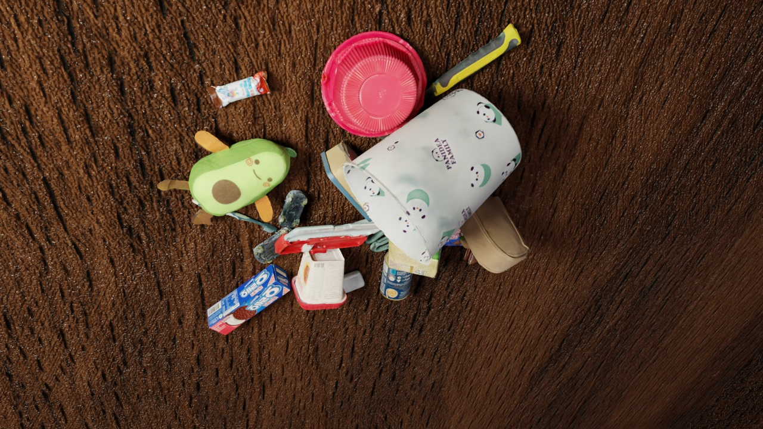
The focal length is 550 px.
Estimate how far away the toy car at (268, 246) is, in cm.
118.9
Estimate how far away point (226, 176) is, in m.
0.97
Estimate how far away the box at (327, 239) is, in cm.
114.5
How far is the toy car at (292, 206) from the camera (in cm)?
113.5
